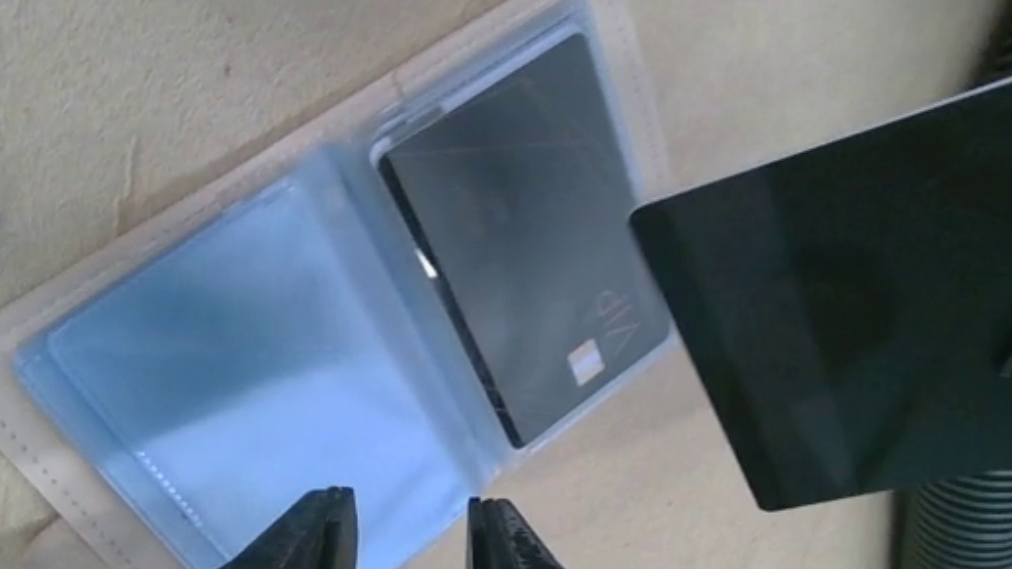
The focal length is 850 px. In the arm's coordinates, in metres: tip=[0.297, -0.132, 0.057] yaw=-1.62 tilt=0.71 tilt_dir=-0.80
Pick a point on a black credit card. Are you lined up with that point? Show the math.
Black credit card: pixel (506, 178)
Going straight down, the gripper lands at: (309, 415)
Gap right in the picture ≈ 0.045 m
Gap up in the picture ≈ 0.050 m
Picture right, in the arm's axes = (cos(yaw), sin(yaw)) = (cos(-1.62), sin(-1.62)) = (-0.049, -0.999)
Picture up, in the arm's axes = (-sin(yaw), cos(yaw)) = (0.999, -0.049)
Move = gap right × picture right + gap up × picture up = 0.045 × (-0.049, -0.999) + 0.050 × (0.999, -0.049) = (0.048, -0.047) m
New position = tip + move = (0.297, -0.132) + (0.048, -0.047) = (0.345, -0.179) m
Length of the move = √(0.048² + (-0.047)²) = 0.067 m
Lined up (within 0.02 m)? 0.067 ≥ 0.02, so no
